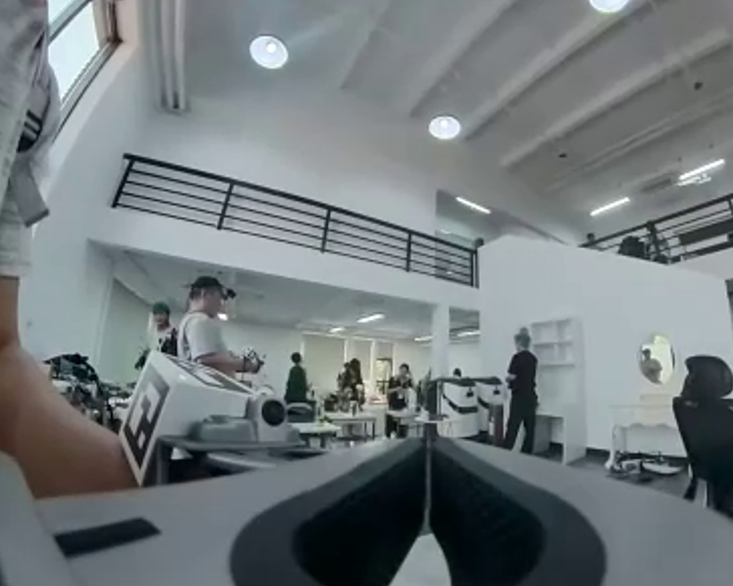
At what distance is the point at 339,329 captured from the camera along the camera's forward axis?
21.460ft

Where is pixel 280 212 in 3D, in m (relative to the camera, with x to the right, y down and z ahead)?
(-1.354, -1.242, 4.731)

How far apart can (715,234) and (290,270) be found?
686.4cm

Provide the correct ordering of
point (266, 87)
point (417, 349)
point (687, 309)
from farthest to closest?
point (417, 349)
point (266, 87)
point (687, 309)

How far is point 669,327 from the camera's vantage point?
8.071 feet

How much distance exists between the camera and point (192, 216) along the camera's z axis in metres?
4.257

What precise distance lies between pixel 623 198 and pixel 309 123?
7.549 metres

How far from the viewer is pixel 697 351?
2099mm

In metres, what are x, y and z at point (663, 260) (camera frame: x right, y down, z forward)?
(5.066, -0.586, 3.679)

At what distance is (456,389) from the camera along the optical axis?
4073mm

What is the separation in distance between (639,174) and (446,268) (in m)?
5.661

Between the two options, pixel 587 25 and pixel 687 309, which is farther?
pixel 587 25

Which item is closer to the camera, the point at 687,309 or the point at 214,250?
the point at 687,309

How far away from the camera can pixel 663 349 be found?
248.1 centimetres

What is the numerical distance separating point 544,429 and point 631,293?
2264mm

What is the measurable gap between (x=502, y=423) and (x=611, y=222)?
653.6 cm

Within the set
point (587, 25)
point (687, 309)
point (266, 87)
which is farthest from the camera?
point (266, 87)

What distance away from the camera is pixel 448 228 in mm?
6183

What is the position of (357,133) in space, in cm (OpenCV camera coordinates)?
(-26.2, -304.4, 553.0)

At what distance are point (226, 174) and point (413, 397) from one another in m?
4.857

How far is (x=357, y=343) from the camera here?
667.0 centimetres

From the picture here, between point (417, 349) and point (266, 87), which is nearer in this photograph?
point (266, 87)

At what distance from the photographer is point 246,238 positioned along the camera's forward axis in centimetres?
439.4
